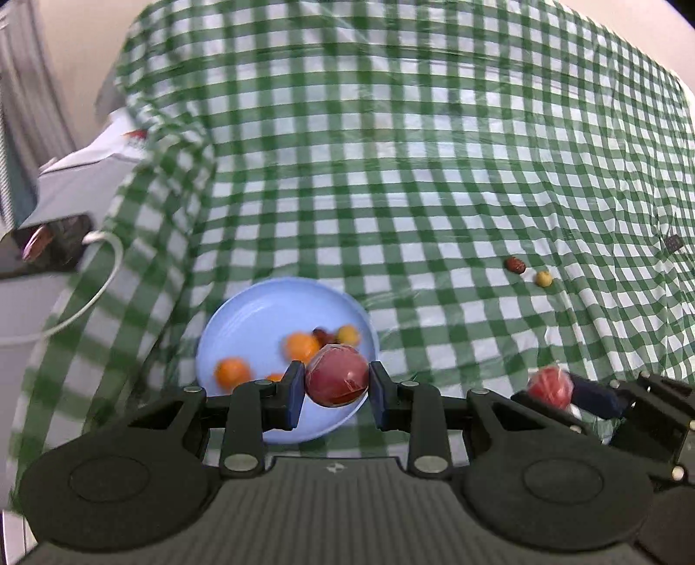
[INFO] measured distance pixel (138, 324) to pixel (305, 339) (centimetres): 18.2
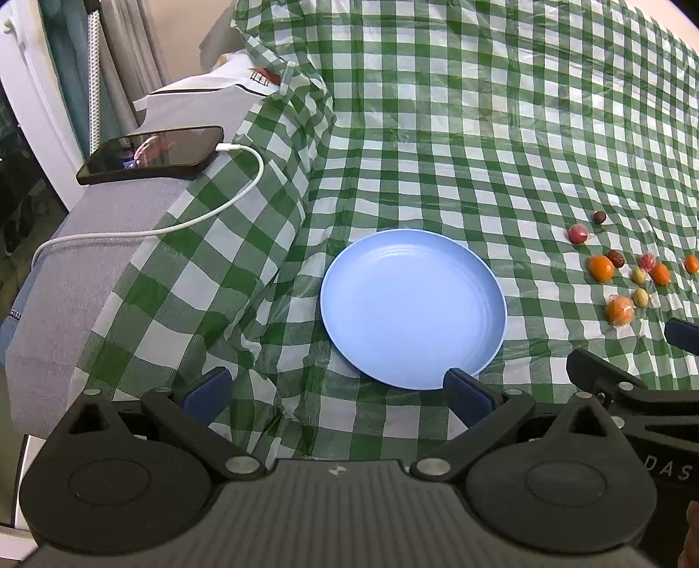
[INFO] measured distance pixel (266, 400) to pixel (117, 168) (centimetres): 26.5
